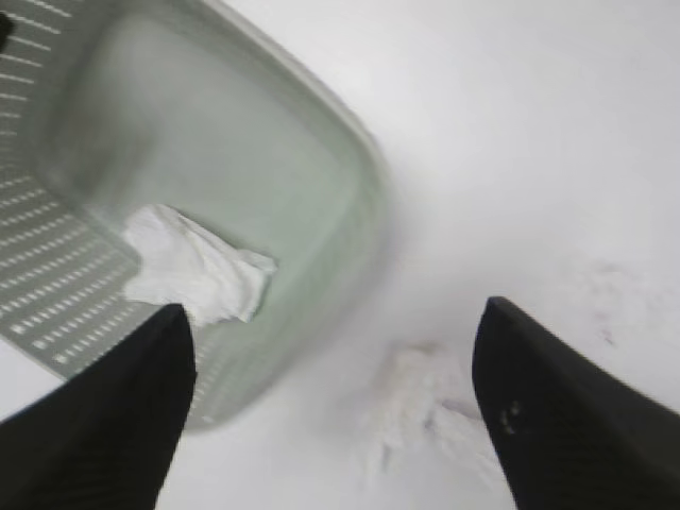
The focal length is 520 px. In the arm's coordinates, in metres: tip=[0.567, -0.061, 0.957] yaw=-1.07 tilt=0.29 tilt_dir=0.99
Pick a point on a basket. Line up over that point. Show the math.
Basket: at (351, 181)
Going straight down, the gripper lands at: (373, 229)
Error right in the image ~ -0.013 m
Error up in the image ~ 0.026 m
Image right, in the arm's axes = (cos(yaw), sin(yaw)) = (cos(-1.07), sin(-1.07)) = (0.480, -0.877)
Image up, in the arm's axes = (-sin(yaw), cos(yaw)) = (0.877, 0.480)
Move = error right * image right + error up * image up = -0.013 * (0.480, -0.877) + 0.026 * (0.877, 0.480) = (0.017, 0.024) m
Target = tip + move = (0.567, -0.061) + (0.017, 0.024) = (0.584, -0.037) m
Length of the move = sqrt(0.017**2 + 0.024**2) = 0.029 m
Already lined up (within 0.02 m)? 0.029 >= 0.02, so no
